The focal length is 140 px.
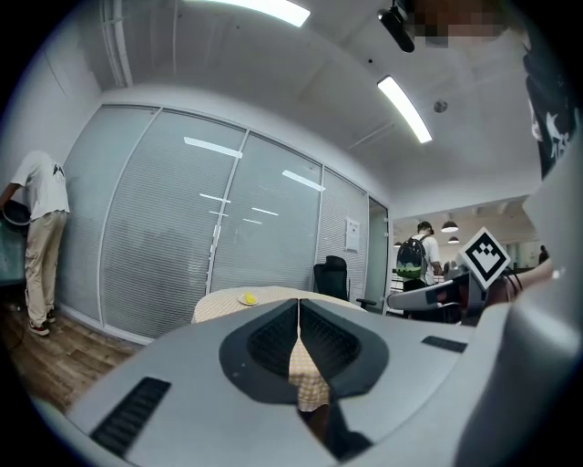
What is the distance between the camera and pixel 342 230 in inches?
72.75

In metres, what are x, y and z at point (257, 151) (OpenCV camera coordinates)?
(-0.382, -0.883, 1.346)

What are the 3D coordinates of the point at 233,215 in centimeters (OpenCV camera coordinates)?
(-53.4, -15.8, 118.7)

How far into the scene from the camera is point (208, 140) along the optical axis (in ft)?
3.56

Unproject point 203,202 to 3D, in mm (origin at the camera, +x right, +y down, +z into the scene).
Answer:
(-770, -261, 1059)

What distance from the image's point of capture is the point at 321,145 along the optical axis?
1823 millimetres

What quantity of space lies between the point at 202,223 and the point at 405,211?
3.48 metres

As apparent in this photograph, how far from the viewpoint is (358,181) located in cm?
217.5

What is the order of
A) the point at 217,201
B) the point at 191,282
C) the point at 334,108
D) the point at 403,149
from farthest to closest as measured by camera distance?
the point at 403,149, the point at 334,108, the point at 217,201, the point at 191,282

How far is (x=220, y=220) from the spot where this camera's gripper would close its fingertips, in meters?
1.21

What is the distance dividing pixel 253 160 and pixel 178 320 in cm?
167.6

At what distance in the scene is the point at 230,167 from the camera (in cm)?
119.1

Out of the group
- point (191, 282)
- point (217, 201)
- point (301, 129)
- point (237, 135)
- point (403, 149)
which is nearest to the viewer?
point (191, 282)

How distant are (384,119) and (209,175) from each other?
2.98 meters

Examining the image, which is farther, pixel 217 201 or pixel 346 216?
pixel 346 216

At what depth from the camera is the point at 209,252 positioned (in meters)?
1.06

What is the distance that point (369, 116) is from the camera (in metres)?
1.85

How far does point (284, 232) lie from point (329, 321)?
135.6 centimetres

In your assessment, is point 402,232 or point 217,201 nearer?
point 217,201

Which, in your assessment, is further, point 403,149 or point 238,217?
point 403,149

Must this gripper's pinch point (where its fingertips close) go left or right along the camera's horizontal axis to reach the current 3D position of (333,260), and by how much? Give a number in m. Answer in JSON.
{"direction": "right", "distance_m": 0.452}

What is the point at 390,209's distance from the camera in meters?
2.71

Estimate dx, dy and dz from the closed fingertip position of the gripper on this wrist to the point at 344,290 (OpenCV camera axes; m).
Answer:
(0.612, 0.628, 1.395)

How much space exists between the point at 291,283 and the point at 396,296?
1.34 m

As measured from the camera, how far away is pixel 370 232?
236.0 cm

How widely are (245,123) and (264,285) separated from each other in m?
1.78

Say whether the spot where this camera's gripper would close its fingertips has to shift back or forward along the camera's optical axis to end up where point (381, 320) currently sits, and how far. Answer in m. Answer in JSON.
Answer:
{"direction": "back", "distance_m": 0.046}
